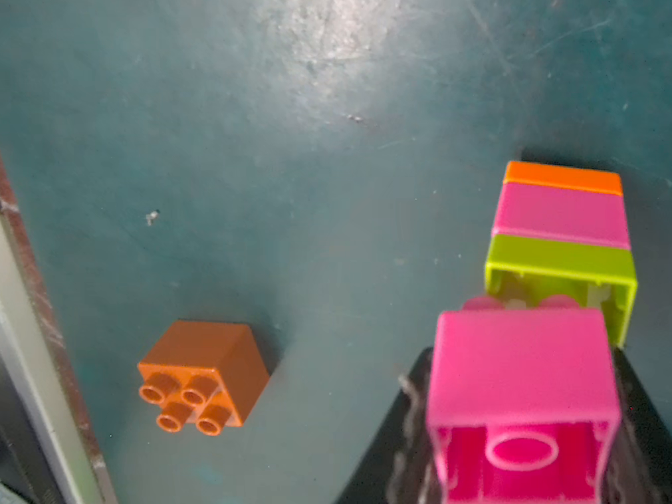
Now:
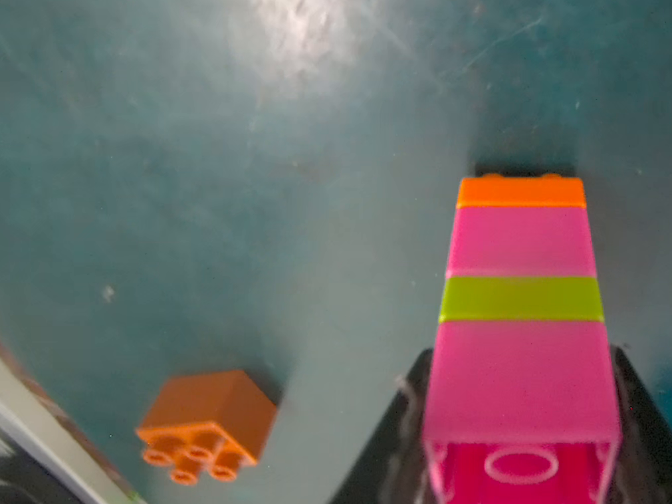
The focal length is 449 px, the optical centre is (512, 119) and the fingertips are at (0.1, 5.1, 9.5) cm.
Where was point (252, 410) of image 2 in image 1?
[250, 369]
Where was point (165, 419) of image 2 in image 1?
[167, 358]
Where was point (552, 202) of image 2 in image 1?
[592, 188]
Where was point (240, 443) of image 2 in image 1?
[232, 399]
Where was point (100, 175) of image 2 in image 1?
[185, 97]
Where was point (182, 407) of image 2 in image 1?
[185, 350]
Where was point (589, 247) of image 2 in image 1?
[625, 228]
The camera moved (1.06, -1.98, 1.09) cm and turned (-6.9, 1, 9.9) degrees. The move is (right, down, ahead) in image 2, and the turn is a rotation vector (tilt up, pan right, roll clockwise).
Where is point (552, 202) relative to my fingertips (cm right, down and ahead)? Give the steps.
Same point in image 1: (592, 188)
Lens distortion: small
Corrected for the turn = (592, 188) rotated by (6.9, -1, -9.9) degrees = (589, 120)
Shift in y = 120 - 202 = -82 px
Pixels from centre = 120 - 119 = 1 px
Depth = (focal length * move down - pixels from centre * move ahead) / shift = (449 * (-1.98) - 1 * 1.09) / (-82) = (-889.02 - 1.09) / (-82) = -890.11 / (-82) = 10.9 cm
Right of the camera = (x - centre x) * depth / focal length = (552 - 512) * 10.9 / 449 = 1.0 cm
Down from the camera = (y - centre y) * depth / focal length = (202 - 119) * 10.9 / 449 = 2.0 cm
Offset = (right, down, depth) - fingertips = (1.0, 2.0, 10.9) - (0.1, 5.1, 9.5) = (0.9, -3.1, 1.4) cm
Between the fingers? no
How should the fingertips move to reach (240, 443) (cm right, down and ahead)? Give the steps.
Same point in image 1: (232, 399)
Lens distortion: small
Corrected for the turn = (232, 399) rotated by (6.9, -1, -9.9) degrees = (286, 372)
Shift in y = 372 - 443 = -71 px
Pixels from centre = 372 - 119 = 253 px
Depth = (focal length * move down - pixels from centre * move ahead) / shift = (449 * (-1.98) - 253 * 1.09) / (-71) = (-889.02 - 275.77) / (-71) = -1164.79 / (-71) = 16.4 cm
Right of the camera ~ -10.0 cm
Down from the camera ~ 11.1 cm
Offset = (right, down, depth) - fingertips = (-10.0, 11.1, 16.4) - (0.1, 5.1, 9.5) = (-10.1, 6.0, 6.9) cm
Between the fingers? no
